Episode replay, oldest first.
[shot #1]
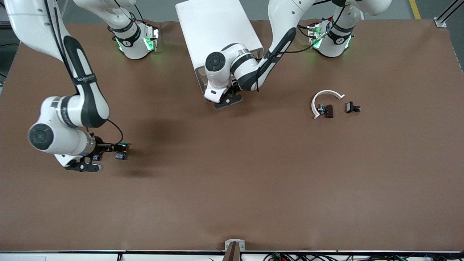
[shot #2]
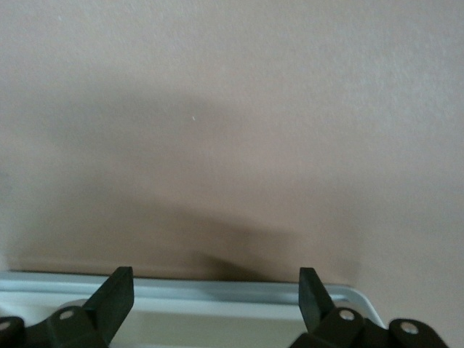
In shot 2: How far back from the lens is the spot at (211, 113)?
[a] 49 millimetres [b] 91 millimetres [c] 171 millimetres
[c]
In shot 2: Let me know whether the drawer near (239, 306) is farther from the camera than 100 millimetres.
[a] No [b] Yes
[b]
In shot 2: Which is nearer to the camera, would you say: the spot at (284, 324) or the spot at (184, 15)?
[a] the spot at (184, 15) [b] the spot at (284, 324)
[a]
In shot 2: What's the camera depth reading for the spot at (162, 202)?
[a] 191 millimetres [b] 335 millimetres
[a]
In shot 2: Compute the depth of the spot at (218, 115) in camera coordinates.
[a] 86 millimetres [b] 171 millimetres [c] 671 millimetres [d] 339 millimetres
[b]
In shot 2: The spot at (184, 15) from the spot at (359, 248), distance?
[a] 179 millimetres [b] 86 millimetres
[a]
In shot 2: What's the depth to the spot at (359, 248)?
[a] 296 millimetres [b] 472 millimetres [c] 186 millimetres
[c]
